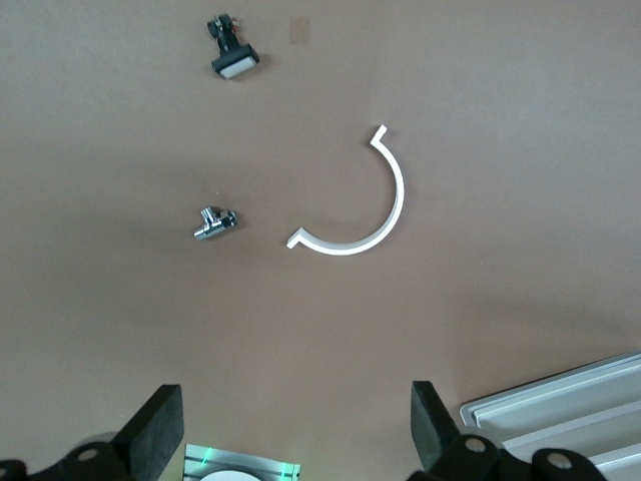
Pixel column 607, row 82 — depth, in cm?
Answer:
roughly 45.4 centimeters
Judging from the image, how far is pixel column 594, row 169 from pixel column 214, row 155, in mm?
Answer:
roughly 482 millimeters
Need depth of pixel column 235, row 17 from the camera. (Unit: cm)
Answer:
roughly 45.4 centimeters
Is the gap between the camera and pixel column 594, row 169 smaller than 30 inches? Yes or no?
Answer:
yes
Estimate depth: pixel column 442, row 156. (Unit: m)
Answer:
roughly 0.488 meters
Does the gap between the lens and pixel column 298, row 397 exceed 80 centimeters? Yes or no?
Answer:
no
